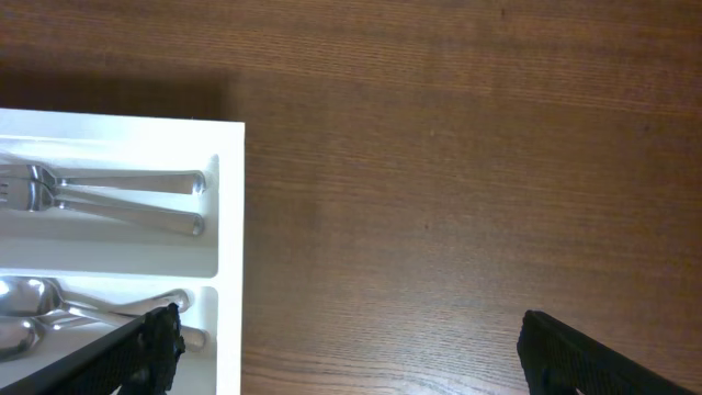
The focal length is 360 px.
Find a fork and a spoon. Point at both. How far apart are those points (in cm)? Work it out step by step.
Fork: at (25, 195), depth: about 29.6 cm
Spoon: at (20, 330), depth: about 30.1 cm
Gap in the image plane: about 11.6 cm
Depth gap = 30.1 - 29.6 = 0.5 cm
Distance = sqrt(gap in the image plane^2 + depth gap^2) = sqrt(11.6^2 + 0.5^2) = 11.6 cm
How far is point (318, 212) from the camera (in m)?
0.309
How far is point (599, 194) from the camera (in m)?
0.306
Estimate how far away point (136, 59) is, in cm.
29.9
